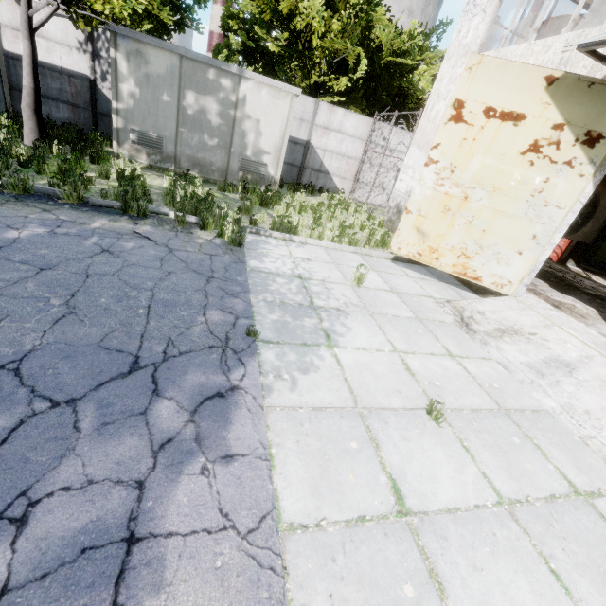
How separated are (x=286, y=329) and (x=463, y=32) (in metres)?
11.0

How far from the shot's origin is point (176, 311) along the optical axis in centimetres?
372

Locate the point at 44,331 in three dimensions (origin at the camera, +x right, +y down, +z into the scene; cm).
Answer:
(-248, 28, 291)

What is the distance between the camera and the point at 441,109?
31.2ft

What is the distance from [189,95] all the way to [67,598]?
11.4 metres

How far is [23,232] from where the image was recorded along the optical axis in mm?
4391

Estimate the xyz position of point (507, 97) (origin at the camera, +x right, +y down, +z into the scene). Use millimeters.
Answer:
(3693, -3728, 5484)

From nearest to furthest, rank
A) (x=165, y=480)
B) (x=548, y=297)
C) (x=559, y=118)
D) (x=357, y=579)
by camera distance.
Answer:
1. (x=357, y=579)
2. (x=165, y=480)
3. (x=559, y=118)
4. (x=548, y=297)

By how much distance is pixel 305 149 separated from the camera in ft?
46.9

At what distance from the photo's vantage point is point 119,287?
12.6ft

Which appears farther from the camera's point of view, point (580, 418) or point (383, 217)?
point (383, 217)

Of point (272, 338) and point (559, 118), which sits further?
point (559, 118)

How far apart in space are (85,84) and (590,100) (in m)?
15.5

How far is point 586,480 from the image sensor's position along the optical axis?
309 centimetres

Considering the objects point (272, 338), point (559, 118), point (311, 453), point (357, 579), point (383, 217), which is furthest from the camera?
point (383, 217)

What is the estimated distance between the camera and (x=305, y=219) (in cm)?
841

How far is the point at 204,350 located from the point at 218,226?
3552 mm

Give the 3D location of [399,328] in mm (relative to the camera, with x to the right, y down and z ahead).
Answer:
(1551, 405, 4891)

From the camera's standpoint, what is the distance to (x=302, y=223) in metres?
8.49

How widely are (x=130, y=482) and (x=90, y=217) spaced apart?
203 inches

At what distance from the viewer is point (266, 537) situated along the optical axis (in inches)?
76.2

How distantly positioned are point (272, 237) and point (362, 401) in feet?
16.1

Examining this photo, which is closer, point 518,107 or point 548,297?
point 518,107
